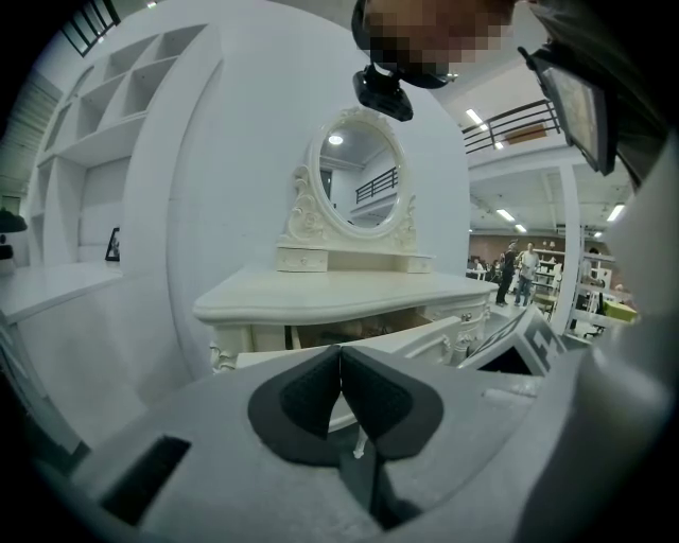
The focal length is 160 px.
Q: How far do you reckon the surface at 466,255 is from the surface at 188,265? Measure in centimeters. No need to be exact. Leave out the unit.
A: 174
Q: camera to the surface at 435,303 distance pls
Measure in centimeters. No need to be exact. Leave out the unit.
A: 38
Q: which is deeper the surface at 466,255 or the surface at 302,323
A: surface at 466,255
Q: closer one? the surface at 417,279 / the surface at 330,239
A: surface at 417,279
Q: Of the two, the surface at 399,313 and the surface at 188,265, which is closest to the camera?
A: surface at 399,313
